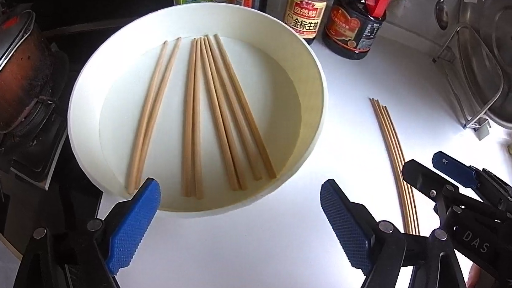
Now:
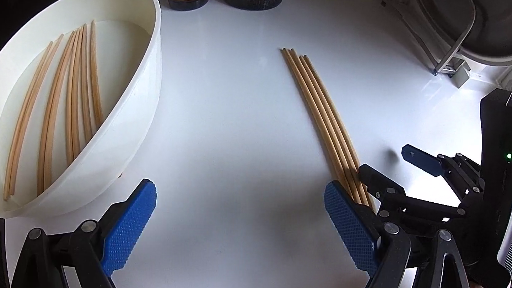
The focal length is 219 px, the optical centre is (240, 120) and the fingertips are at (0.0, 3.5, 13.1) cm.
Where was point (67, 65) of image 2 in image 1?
[201, 71]
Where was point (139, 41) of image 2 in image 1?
[275, 72]
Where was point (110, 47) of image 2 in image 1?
[247, 69]
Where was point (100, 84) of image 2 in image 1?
[247, 102]
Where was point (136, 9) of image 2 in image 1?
[273, 41]
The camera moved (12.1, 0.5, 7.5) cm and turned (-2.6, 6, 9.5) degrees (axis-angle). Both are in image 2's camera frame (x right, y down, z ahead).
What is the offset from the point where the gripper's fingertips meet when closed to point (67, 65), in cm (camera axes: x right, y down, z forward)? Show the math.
In image 1: (201, 71)
Lens distortion: too large to triangulate
Depth ≈ 20.3 cm
Right of the camera ≈ -21.7 cm
Down from the camera ≈ -6.9 cm
From the fingertips = (right, down, depth) - fingertips = (-21.7, -6.9, 20.3) - (0.0, 3.5, 13.1) = (-21.7, -10.4, 7.2) cm
Between the fingers? no
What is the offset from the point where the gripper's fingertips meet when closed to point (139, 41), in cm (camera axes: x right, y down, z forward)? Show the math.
In image 1: (275, 72)
Lens distortion: too large to triangulate
Depth ≈ 22.3 cm
Right of the camera ≈ -11.8 cm
Down from the camera ≈ -9.2 cm
From the fingertips = (right, down, depth) - fingertips = (-11.8, -9.2, 22.3) - (0.0, 3.5, 13.1) = (-11.8, -12.7, 9.2) cm
Between the fingers? no
